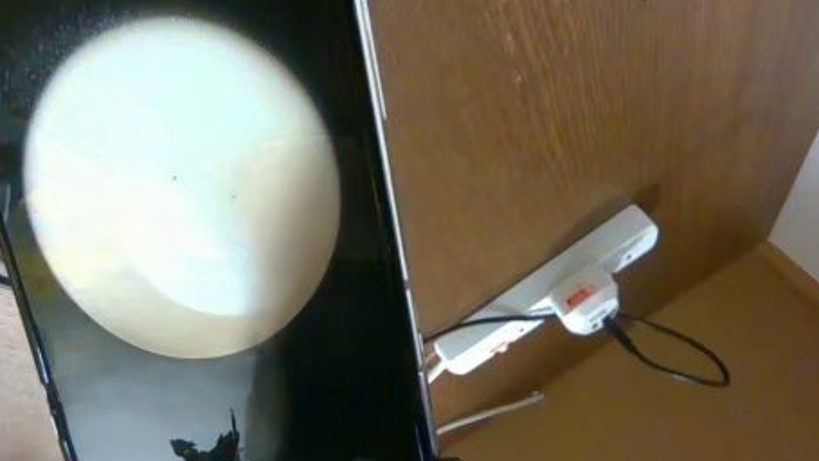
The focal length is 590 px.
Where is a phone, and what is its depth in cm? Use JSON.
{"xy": [312, 373], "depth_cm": 10.4}
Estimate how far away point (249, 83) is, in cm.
9.0
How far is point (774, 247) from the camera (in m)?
0.788
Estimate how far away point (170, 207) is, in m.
0.097
